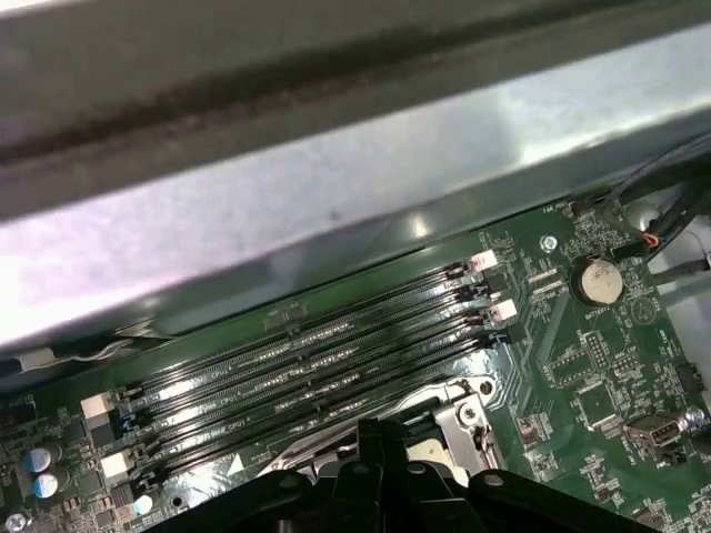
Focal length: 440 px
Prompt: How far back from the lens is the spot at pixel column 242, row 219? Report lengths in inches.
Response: 1.1

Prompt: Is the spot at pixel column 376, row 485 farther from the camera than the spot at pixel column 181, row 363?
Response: no

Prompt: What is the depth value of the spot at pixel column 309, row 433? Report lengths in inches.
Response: 6.7

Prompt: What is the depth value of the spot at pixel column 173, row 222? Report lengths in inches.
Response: 1.1

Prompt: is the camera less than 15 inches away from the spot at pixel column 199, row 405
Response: yes

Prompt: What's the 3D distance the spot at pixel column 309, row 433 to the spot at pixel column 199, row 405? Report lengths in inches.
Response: 1.7

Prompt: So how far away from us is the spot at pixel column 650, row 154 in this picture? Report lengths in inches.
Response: 6.6

